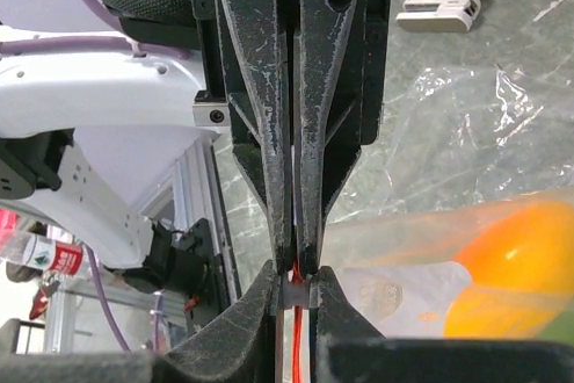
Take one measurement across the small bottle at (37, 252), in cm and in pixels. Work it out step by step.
Real span ~ 6.5 cm
Edge pixels: (33, 268), (42, 235)
Span in pixels = sqrt((42 - 33)**2 + (268 - 235)**2) = 34 px
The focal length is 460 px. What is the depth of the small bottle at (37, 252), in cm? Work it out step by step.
Depth = focal length * real span / span in pixels = 460 * 6.5 / 34 = 87.9 cm
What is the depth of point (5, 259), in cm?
85.9
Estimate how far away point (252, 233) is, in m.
0.663
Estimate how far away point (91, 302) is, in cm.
100.6
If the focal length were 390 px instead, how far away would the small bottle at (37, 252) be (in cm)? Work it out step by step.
Depth = focal length * real span / span in pixels = 390 * 6.5 / 34 = 74.6 cm
